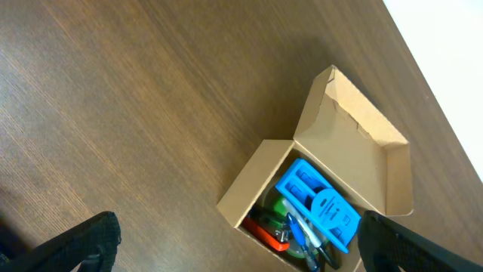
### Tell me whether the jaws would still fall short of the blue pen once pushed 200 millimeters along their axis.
No

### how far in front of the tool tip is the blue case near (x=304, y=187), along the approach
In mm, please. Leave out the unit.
189

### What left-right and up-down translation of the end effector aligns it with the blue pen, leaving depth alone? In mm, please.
right: 98, down: 232

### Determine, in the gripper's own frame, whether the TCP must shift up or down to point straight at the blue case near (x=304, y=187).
down

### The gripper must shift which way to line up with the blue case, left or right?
right

